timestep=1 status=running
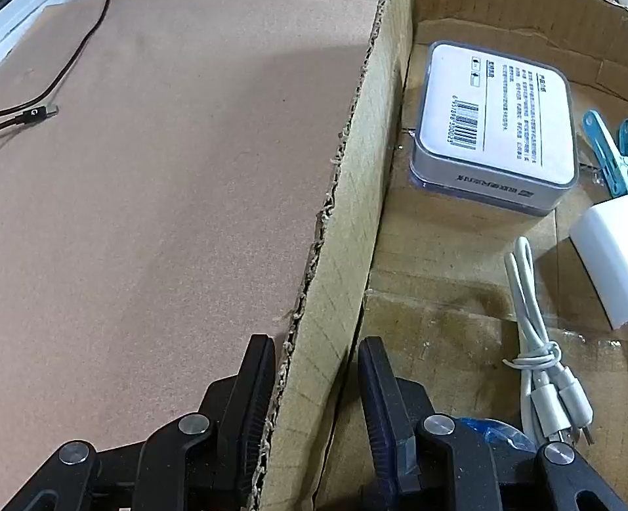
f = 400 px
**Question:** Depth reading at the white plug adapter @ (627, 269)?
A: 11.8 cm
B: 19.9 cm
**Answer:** A: 11.8 cm

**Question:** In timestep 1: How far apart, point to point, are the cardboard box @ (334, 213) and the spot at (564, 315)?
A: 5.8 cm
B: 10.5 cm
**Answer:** B: 10.5 cm

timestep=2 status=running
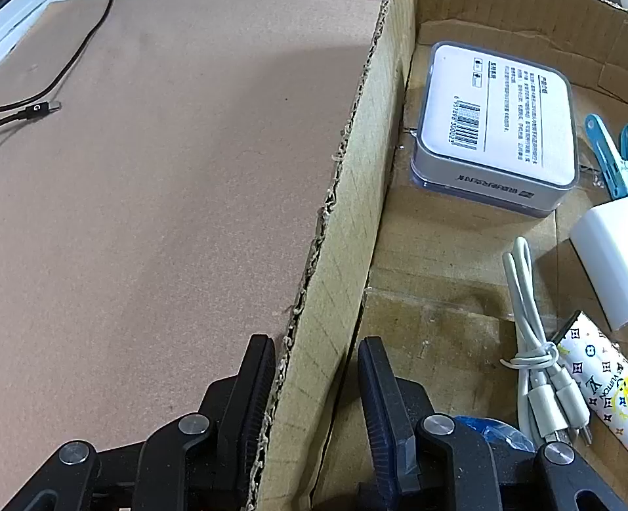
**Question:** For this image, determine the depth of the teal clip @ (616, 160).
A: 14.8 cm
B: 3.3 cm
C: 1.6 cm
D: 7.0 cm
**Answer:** A: 14.8 cm

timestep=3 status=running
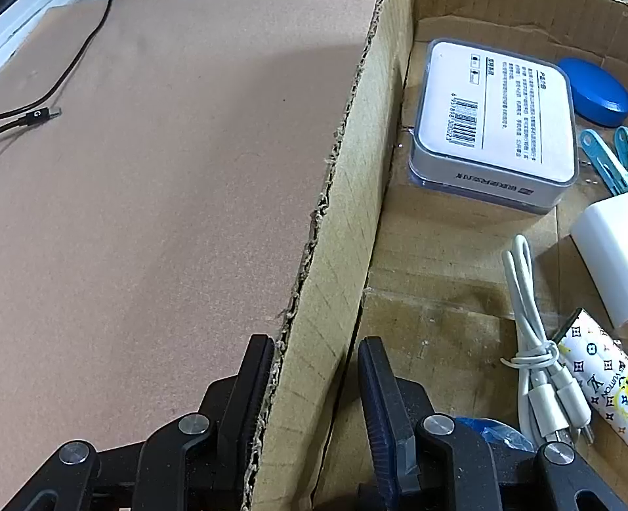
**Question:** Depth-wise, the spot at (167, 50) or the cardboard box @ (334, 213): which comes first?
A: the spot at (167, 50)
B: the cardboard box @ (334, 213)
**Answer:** B: the cardboard box @ (334, 213)

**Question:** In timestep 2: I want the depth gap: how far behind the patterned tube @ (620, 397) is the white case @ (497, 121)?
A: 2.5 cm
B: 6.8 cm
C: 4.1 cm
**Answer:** C: 4.1 cm

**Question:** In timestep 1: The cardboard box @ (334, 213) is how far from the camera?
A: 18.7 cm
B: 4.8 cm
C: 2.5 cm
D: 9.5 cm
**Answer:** D: 9.5 cm

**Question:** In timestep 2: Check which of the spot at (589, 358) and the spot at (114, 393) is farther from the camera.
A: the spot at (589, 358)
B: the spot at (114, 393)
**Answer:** B: the spot at (114, 393)

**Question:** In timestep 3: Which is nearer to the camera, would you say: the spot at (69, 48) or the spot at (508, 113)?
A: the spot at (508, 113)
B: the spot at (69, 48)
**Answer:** A: the spot at (508, 113)

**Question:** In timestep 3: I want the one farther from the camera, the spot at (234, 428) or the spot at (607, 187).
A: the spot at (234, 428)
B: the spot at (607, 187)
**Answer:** B: the spot at (607, 187)

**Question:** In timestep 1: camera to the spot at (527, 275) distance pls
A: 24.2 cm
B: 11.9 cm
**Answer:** B: 11.9 cm

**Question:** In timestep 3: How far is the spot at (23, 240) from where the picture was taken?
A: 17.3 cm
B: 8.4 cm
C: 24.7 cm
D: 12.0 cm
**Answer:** A: 17.3 cm

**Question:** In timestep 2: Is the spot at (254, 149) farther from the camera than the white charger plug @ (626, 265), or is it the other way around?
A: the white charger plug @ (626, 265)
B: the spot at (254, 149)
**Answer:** B: the spot at (254, 149)

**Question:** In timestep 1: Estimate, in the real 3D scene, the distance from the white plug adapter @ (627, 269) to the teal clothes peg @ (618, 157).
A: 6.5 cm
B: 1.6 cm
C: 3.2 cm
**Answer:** A: 6.5 cm

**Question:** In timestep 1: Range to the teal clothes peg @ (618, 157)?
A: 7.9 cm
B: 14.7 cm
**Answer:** B: 14.7 cm

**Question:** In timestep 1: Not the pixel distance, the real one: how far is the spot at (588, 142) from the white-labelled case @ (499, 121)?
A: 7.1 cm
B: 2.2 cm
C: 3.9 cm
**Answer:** A: 7.1 cm

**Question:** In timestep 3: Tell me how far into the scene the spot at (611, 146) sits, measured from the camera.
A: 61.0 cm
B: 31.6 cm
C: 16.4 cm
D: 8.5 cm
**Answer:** C: 16.4 cm

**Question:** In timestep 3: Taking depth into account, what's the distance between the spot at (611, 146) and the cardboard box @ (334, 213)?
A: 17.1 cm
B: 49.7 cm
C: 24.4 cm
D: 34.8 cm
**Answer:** A: 17.1 cm

